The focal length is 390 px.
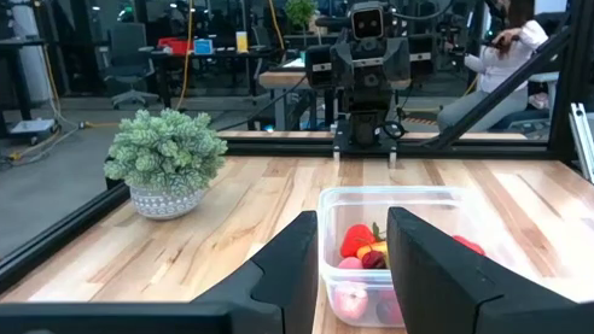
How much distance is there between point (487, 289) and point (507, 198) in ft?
1.88

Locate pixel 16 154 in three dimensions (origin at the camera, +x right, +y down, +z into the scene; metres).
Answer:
(-2.322, -0.102, 3.313)

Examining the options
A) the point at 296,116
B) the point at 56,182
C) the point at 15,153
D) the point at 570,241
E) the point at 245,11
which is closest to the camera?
the point at 570,241

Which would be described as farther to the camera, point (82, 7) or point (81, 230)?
point (82, 7)

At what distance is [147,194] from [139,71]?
4241mm

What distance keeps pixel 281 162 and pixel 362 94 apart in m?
0.20

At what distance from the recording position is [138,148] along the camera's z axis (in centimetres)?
48.9

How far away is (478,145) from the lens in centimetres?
75.1

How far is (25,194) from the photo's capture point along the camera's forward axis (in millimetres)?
2682

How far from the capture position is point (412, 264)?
84 millimetres

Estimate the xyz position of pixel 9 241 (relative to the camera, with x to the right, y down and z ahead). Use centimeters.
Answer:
(-149.9, 38.9, 209.5)

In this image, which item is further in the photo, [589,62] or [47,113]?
[47,113]

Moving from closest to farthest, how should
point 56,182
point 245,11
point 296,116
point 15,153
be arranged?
point 296,116
point 56,182
point 15,153
point 245,11

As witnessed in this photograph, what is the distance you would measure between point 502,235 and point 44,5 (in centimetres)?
527.9

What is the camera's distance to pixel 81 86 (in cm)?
464.9

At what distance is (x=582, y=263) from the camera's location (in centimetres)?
40.3

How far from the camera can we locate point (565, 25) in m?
0.62

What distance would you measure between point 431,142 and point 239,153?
379 millimetres

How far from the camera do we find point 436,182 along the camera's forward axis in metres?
0.62

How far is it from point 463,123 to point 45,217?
245.6 cm

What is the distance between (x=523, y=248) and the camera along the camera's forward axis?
433 millimetres

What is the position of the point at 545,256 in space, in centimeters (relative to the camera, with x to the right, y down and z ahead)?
(27.3, 9.8, 41.8)

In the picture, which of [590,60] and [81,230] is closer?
[81,230]
